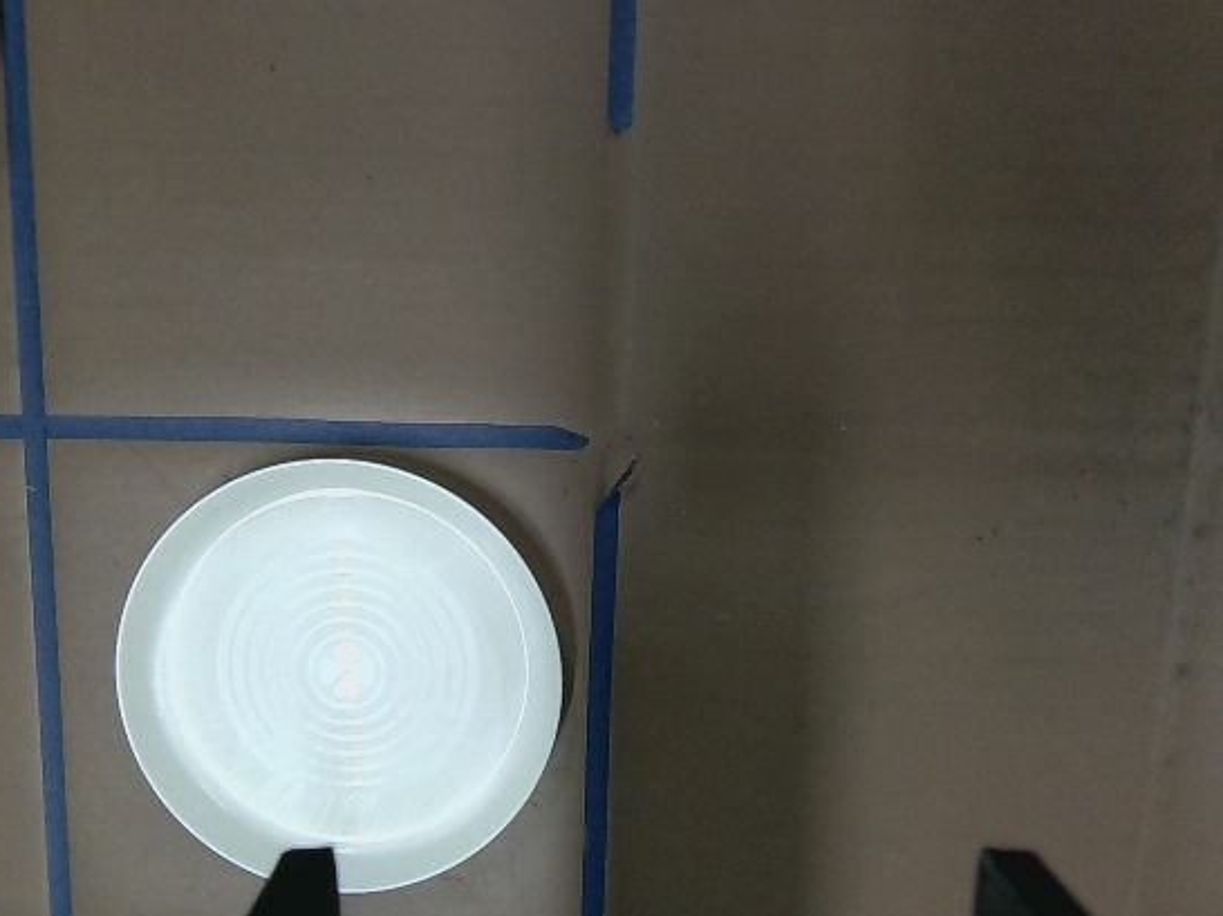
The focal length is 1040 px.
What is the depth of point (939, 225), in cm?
40.2
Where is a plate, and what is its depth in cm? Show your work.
Pixel: (341, 659)
Edges: (119, 631), (559, 714)
Size in the image = √((559 − 119)² + (714 − 631)²) = 448 px
Real size ≈ 18.4 cm
Distance from the camera = focal length × real size / size in the image = 1040 × 18.4 / 448 = 42.7 cm
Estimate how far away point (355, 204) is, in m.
0.41
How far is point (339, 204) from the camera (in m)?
0.41
